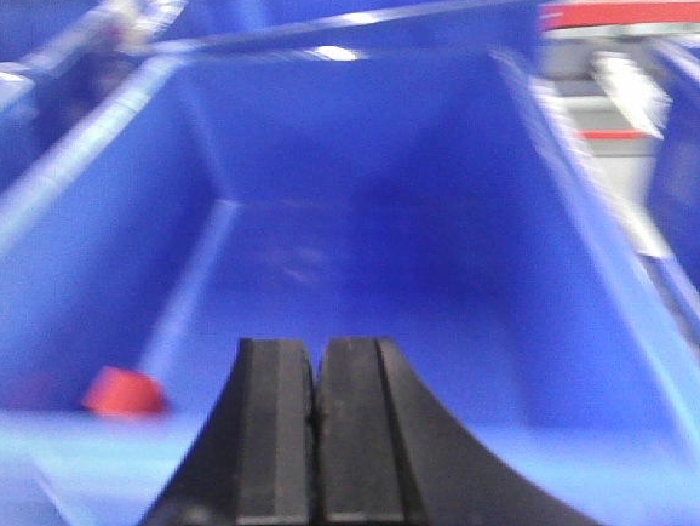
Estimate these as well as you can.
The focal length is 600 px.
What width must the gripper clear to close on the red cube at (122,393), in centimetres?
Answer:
It measures about 3.3 cm.
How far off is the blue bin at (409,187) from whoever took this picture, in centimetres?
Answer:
Its depth is about 66.3 cm.
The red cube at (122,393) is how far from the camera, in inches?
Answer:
16.5 in or so.
